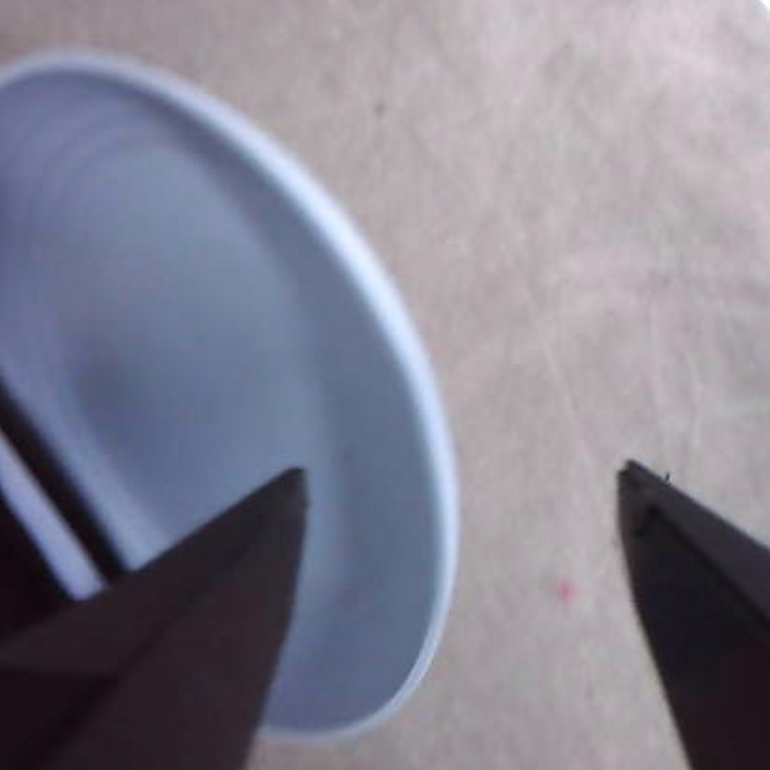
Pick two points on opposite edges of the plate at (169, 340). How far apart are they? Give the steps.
Actual span ≈ 19.6 cm
Edges: (1, 73), (422, 675)
Span in the image = √((422 − 1)² + (675 − 73)²) = 735 px
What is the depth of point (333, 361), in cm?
22.5
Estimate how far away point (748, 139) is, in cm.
59.1
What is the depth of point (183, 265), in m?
0.241
